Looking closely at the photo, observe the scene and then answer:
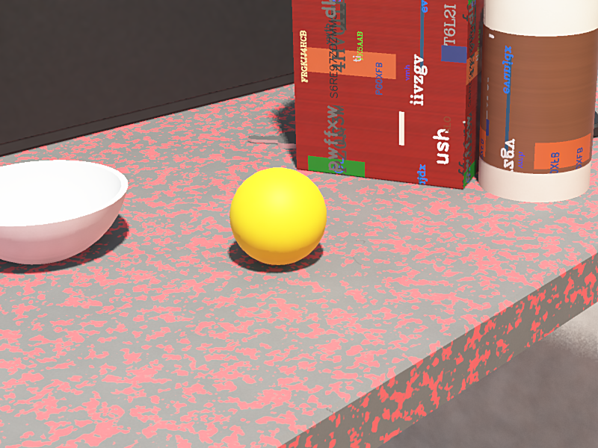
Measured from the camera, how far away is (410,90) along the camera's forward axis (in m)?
0.61

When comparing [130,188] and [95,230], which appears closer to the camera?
[95,230]

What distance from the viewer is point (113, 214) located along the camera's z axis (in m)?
0.55

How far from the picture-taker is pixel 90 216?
52.9 cm

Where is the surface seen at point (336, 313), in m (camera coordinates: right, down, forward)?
(0.015, 0.037, 0.496)

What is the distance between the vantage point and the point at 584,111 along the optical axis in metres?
0.59

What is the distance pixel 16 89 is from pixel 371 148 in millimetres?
201

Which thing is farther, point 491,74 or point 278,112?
point 278,112

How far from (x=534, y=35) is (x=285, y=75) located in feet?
0.84

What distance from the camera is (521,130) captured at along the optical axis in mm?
590

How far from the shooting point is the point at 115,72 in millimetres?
713

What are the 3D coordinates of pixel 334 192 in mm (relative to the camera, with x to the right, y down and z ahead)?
(18, -16, 622)

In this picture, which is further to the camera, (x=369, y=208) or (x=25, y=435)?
(x=369, y=208)

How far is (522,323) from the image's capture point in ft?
1.69

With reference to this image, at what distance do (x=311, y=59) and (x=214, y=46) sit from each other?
5.53 inches

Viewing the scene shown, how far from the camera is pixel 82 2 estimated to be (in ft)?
2.23

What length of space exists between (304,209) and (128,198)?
13.5 centimetres
